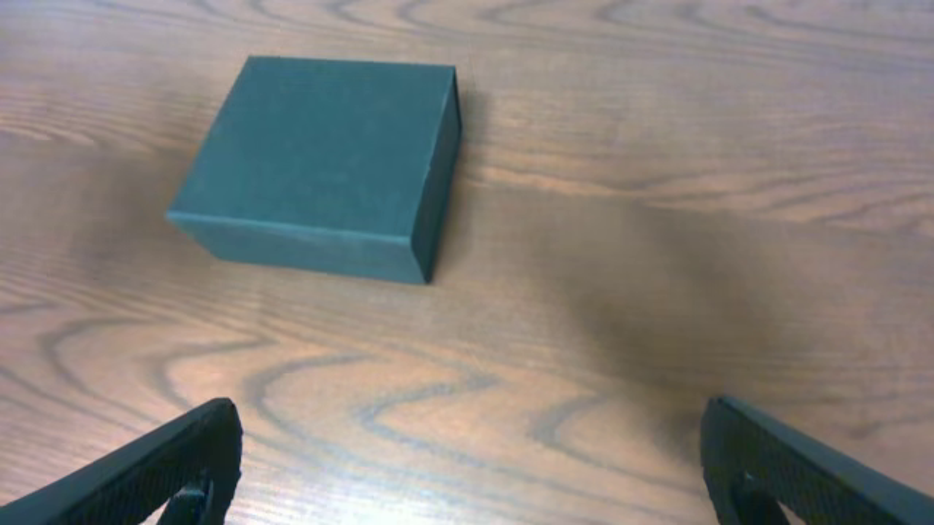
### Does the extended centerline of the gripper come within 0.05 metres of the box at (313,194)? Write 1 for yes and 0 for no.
0

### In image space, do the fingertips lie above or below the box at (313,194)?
below

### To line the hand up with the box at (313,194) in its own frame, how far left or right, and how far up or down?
0.117 metres to the left and 0.034 metres down

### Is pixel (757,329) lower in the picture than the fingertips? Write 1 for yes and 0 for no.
0

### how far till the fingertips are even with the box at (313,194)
approximately 0.279 metres

